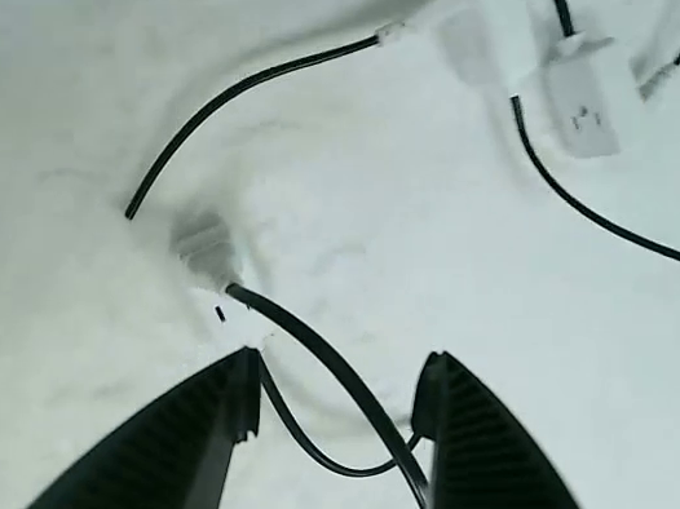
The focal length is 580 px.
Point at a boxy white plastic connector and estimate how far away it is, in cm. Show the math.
Position in the image: (592, 87)
Edge pixels: (577, 35), (611, 153)
Size in the image = √((611 − 577)² + (153 − 35)²) = 123 px
Physical size ≈ 5.4 cm
Depth = focal length × physical size / size in the image = 580 × 5.4 / 123 = 25.5 cm
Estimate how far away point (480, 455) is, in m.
0.096
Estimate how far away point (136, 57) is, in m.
0.226
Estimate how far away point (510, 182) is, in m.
0.282
